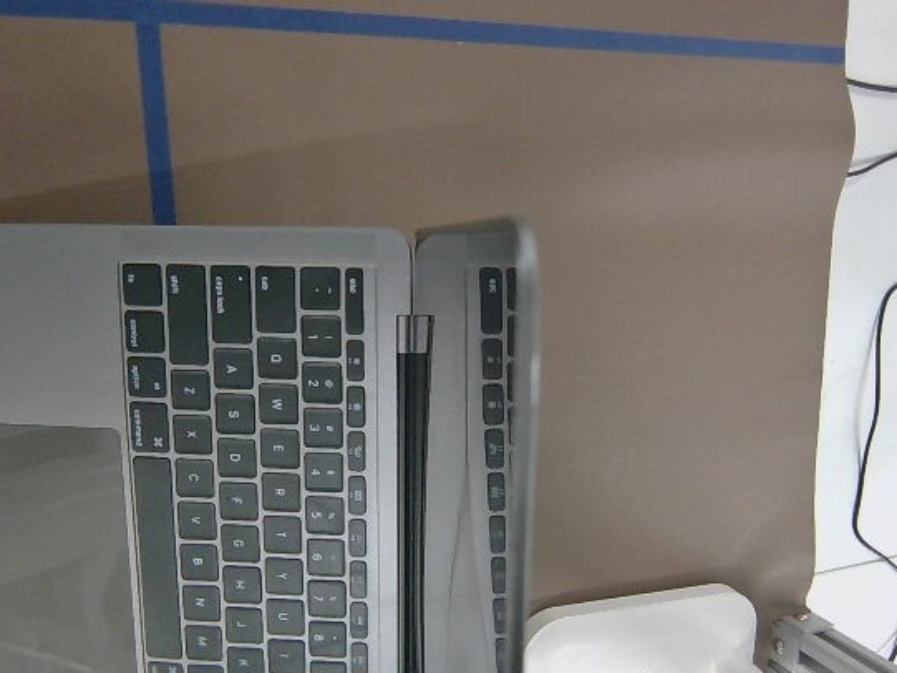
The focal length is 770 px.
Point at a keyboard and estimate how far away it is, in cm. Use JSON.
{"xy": [247, 357], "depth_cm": 34.2}
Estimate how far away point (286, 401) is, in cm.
34.3
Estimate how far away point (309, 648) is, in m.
0.367
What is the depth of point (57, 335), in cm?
33.7
